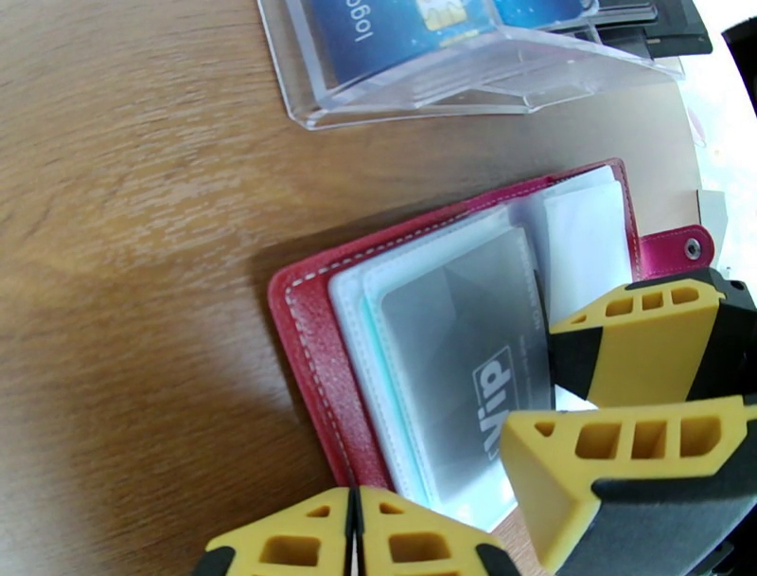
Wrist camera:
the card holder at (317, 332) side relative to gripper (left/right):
Left.
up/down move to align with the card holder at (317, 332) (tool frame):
Up 1.7 inches.
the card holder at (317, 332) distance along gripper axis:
0.3 inches.
